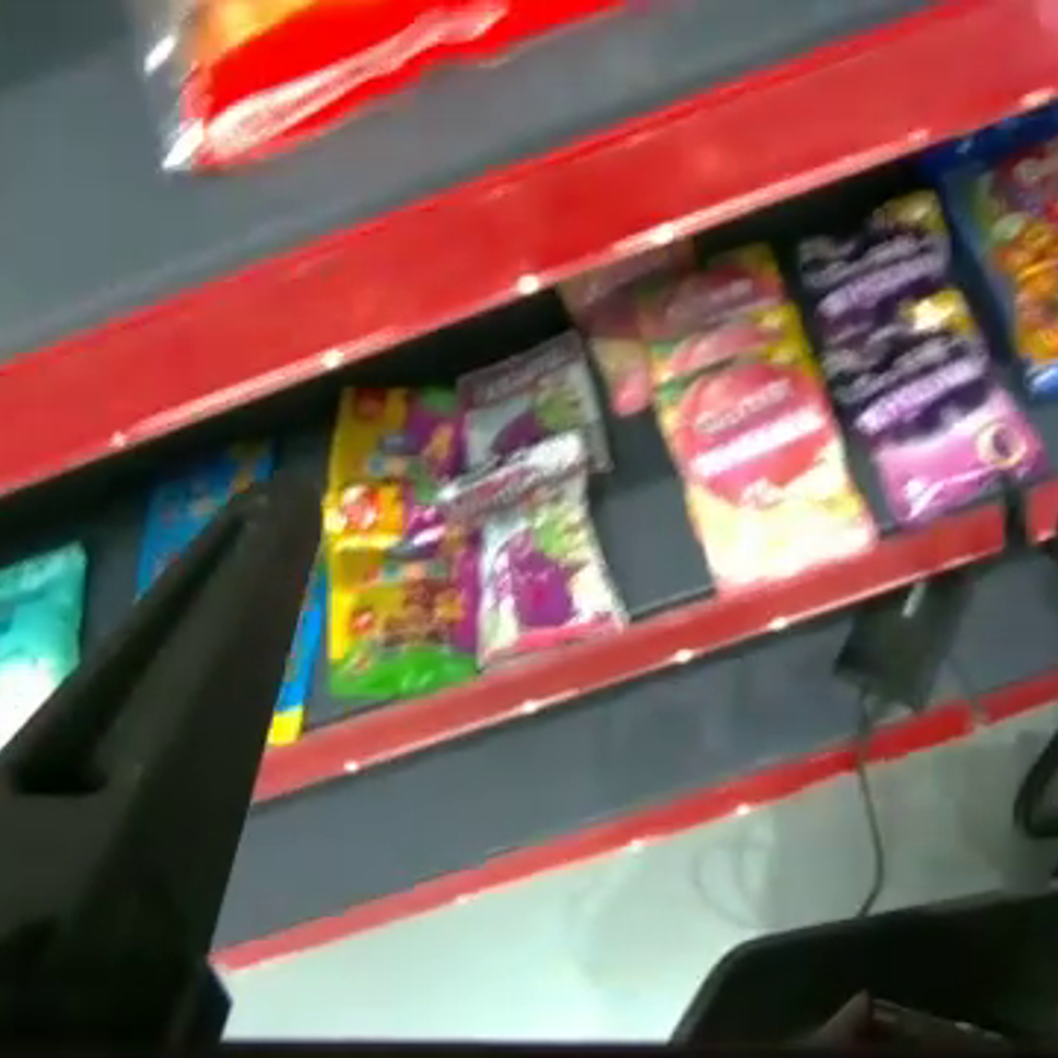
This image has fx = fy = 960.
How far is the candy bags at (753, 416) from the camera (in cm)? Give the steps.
Actual size ≈ 11.5 cm
Endpoints: (669, 447), (824, 391)
Size in the image = √((824 − 669)² + (447 − 391)²) = 165 px
Distance from the camera = focal length × actual size ÷ size in the image = 960 × 11.5 ÷ 165 = 66.9 cm
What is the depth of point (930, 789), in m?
1.045
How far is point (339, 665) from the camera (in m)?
0.677
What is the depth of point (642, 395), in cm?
73.2
